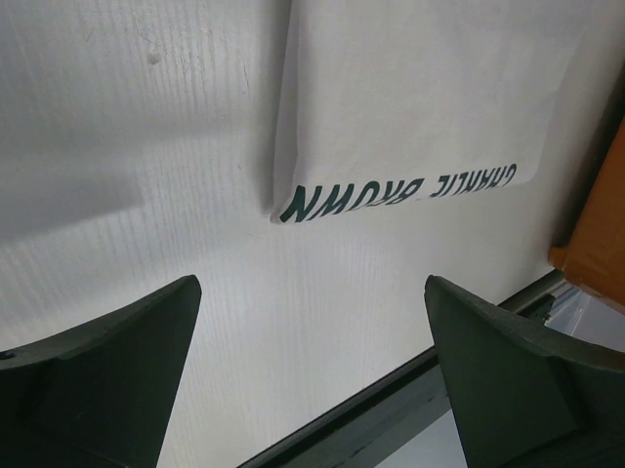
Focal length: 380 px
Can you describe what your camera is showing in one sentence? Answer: Two dark gripper fingers reach in over a pale surface, where a whitish item with dark printed lettering lies near the top and something orange sits at the right edge.
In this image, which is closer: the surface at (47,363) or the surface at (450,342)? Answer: the surface at (47,363)
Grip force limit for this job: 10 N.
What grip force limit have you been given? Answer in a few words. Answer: 10 N
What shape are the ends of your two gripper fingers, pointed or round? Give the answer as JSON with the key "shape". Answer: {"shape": "pointed"}
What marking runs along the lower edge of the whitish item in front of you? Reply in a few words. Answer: Dark printed capital letters
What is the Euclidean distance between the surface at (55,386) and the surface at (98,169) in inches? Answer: 4.2 inches
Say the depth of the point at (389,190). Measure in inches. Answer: 8.6 inches
